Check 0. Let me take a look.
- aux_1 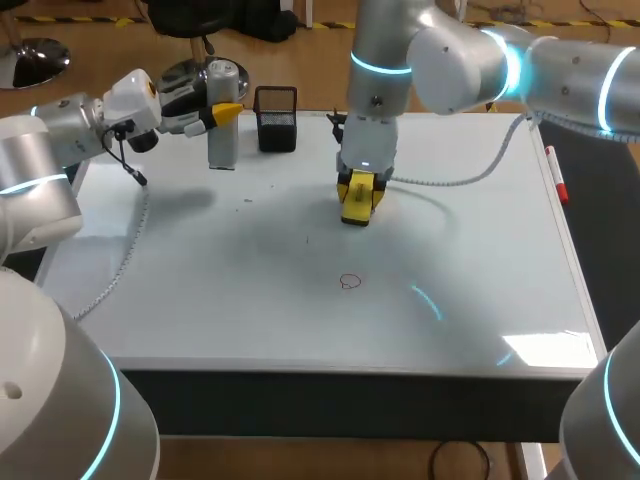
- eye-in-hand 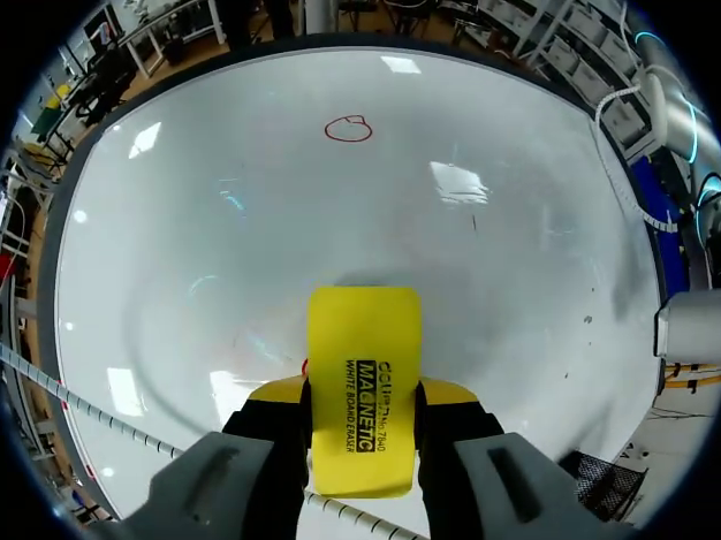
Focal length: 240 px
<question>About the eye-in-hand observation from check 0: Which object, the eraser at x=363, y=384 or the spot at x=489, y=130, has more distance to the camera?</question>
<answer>spot at x=489, y=130</answer>
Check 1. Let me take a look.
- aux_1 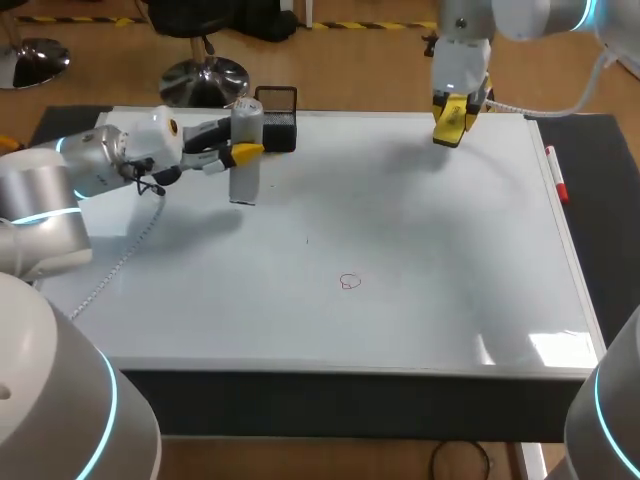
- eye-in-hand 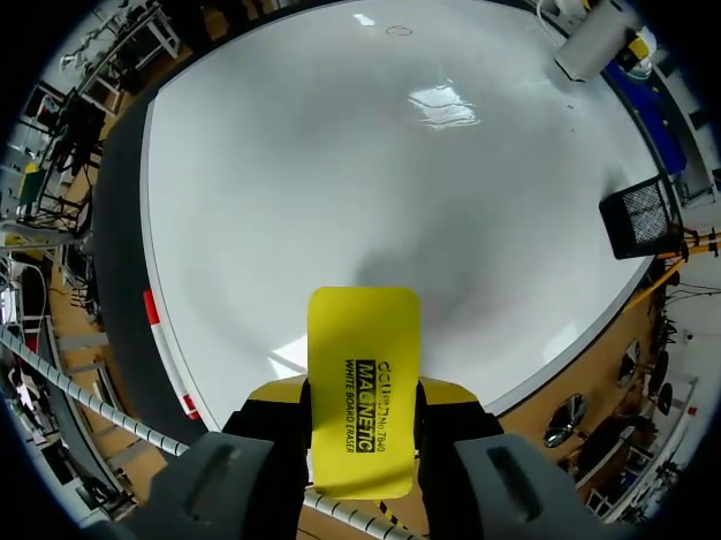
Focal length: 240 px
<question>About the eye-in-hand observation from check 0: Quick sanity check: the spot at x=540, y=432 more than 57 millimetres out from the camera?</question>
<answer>yes</answer>
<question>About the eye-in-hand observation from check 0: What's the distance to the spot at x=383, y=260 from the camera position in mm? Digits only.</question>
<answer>137</answer>
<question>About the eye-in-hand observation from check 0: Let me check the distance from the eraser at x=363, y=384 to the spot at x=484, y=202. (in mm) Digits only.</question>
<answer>142</answer>
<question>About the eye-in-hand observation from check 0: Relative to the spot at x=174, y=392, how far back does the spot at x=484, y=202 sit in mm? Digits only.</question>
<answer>44</answer>
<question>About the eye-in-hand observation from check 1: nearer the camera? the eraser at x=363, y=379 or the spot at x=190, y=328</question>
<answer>eraser at x=363, y=379</answer>
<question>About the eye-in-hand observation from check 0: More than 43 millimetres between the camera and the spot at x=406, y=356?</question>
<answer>yes</answer>
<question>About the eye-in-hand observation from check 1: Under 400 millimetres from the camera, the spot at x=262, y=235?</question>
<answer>yes</answer>
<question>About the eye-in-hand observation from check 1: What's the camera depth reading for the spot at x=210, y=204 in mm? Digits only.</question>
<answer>188</answer>
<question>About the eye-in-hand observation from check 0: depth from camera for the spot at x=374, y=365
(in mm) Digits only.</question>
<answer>92</answer>
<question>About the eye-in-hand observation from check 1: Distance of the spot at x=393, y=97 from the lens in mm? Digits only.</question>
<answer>187</answer>
